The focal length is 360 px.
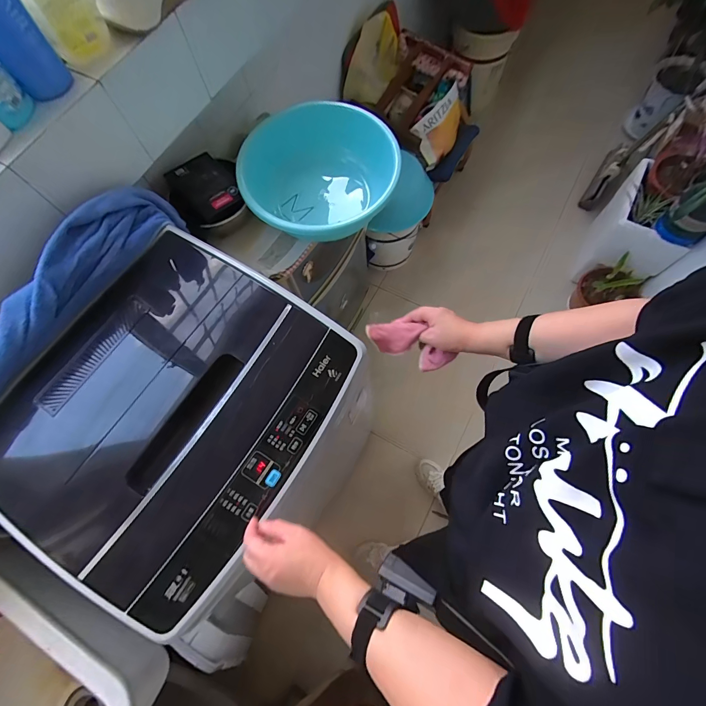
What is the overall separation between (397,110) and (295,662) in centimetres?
182.2

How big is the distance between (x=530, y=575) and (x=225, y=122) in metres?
1.081

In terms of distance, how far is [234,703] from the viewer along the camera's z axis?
100.2 centimetres

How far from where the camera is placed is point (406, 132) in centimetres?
114.7

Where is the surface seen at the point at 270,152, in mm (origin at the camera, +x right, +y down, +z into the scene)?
(-193, -470, 834)

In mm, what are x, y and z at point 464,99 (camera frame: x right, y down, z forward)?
(397, -906, 1270)

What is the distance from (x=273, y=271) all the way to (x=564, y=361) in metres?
0.626

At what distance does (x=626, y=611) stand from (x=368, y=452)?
1382mm

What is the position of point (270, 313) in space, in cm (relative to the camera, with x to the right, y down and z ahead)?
(-14.1, -6.8, 60.9)

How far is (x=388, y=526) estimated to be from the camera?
148.0cm

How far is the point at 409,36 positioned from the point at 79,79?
0.904 m

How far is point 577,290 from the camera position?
121.6 cm

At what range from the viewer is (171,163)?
81.8 centimetres

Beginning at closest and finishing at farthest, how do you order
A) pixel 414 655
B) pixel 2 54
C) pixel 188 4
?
pixel 414 655
pixel 2 54
pixel 188 4

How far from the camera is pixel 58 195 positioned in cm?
57.7

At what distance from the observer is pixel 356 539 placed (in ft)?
4.704

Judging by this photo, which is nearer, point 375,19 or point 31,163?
point 31,163

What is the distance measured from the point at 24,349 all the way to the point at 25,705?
2.488 feet

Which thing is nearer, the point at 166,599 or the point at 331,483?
the point at 166,599

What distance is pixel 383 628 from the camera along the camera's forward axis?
342 millimetres

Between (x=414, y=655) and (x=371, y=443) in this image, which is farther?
(x=371, y=443)

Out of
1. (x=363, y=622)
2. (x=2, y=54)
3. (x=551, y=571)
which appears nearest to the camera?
(x=551, y=571)

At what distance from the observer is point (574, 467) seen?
0.251 metres
